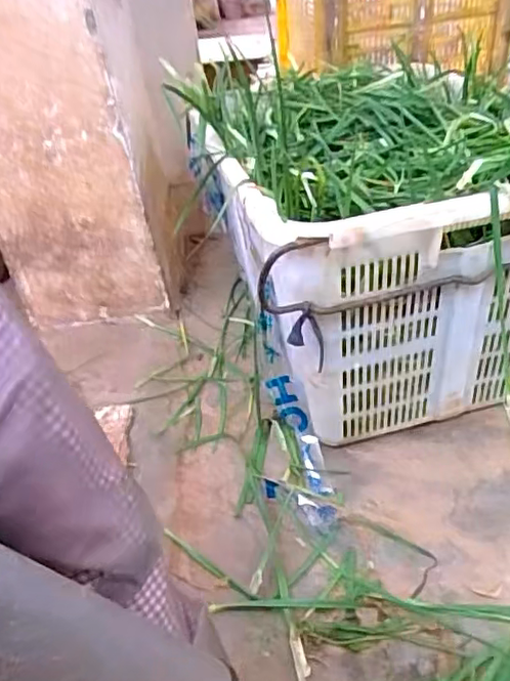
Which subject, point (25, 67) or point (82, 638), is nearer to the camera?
point (82, 638)

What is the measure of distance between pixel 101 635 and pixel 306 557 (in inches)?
19.64

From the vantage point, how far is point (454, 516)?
740 millimetres

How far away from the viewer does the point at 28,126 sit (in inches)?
38.57

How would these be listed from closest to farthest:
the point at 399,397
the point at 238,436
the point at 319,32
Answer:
the point at 399,397 < the point at 238,436 < the point at 319,32

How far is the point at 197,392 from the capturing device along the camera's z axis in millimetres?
1006

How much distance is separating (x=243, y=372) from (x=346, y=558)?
423 millimetres

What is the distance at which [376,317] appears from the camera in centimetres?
71.8

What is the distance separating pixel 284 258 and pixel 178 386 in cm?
41.8

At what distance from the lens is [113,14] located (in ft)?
3.432

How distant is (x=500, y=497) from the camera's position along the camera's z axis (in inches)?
29.81

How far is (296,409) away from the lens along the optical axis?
0.864 m

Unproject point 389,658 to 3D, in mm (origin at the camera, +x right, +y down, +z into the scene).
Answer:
(141, 333, 602)

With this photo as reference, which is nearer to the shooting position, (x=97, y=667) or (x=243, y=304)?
(x=97, y=667)

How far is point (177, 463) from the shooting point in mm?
874

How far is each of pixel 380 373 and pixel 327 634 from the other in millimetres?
325

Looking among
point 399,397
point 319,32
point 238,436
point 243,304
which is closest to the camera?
point 399,397

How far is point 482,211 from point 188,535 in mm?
520

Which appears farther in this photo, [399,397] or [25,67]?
[25,67]

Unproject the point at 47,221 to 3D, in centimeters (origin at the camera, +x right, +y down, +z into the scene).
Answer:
(-35.0, -19.9, 106.1)

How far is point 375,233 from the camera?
62.9cm

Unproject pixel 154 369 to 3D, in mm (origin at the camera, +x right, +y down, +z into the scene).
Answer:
(-171, 51, 1042)

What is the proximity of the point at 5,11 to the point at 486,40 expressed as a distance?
840 millimetres
